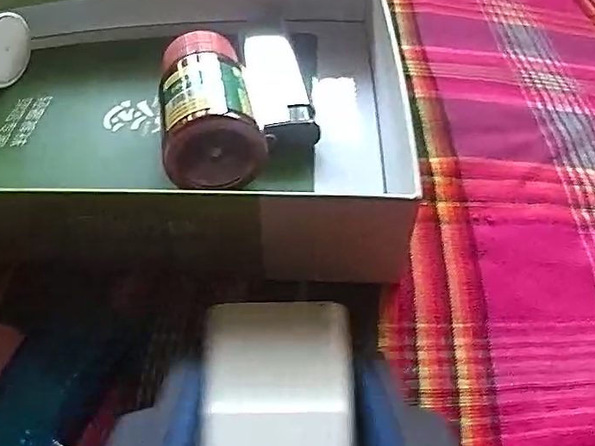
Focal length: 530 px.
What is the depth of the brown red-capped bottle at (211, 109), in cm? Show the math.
Actual size ≈ 2.7 cm
Edges: (160, 113), (251, 107)
Apparent size = sqrt((251 - 160)^2 + (113 - 107)^2) = 91 px
Distance from the camera = focal length * actual size / apparent size = 530 * 2.7 / 91 = 15.7 cm
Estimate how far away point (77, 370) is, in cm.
11.8
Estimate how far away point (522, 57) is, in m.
0.221
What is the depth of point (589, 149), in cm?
17.8
